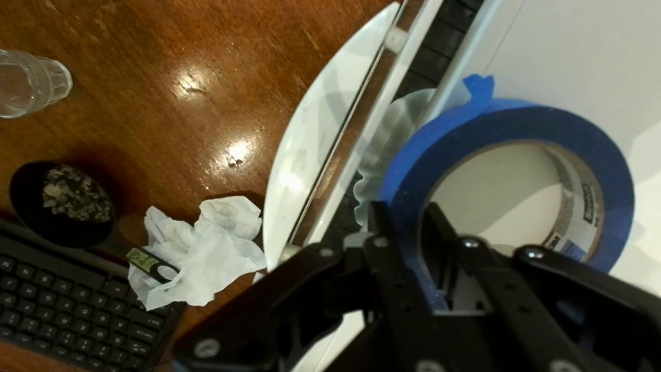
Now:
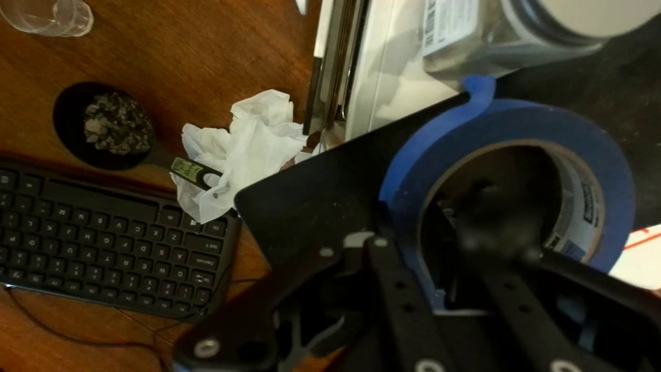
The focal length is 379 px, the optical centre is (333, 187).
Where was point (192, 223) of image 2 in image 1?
[138, 299]
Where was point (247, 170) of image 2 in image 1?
[202, 276]
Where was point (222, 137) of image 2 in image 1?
[185, 234]
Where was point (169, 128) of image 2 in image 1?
[134, 205]
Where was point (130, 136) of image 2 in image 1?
[91, 205]
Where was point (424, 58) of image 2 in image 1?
hidden
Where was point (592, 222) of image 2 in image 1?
moved
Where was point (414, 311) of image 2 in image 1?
on the gripper
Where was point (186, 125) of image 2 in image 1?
[151, 208]
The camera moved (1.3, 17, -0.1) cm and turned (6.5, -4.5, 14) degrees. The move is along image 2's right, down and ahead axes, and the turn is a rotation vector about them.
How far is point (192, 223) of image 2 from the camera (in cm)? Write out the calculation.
In image 1: (138, 299)
Lens distortion: small
Without the rotation = (138, 299) rotated by (-6.5, 4.5, -14) degrees = (204, 384)
Disparity in y = 384 − 223 = 161 px
Pixels from centre = 384 − 187 = 197 px
Depth = (focal length × move down − pixels from centre × move ahead) ÷ disparity = (379 × 17 − 197 × (-0.1)) ÷ 161 = (6443 − (-19.7)) ÷ 161 = 6462.7 ÷ 161 = 40.1 cm
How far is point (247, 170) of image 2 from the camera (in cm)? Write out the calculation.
In image 1: (202, 276)
Lens distortion: small
Without the rotation = (202, 276) rotated by (-6.5, 4.5, -14) degrees = (261, 346)
Disparity in y = 346 − 170 = 176 px
Pixels from centre = 346 − 187 = 159 px
Depth = (focal length × move down − pixels from centre × move ahead) ÷ disparity = (379 × 17 − 159 × (-0.1)) ÷ 176 = (6443 − (-15.9)) ÷ 176 = 6458.9 ÷ 176 = 36.7 cm
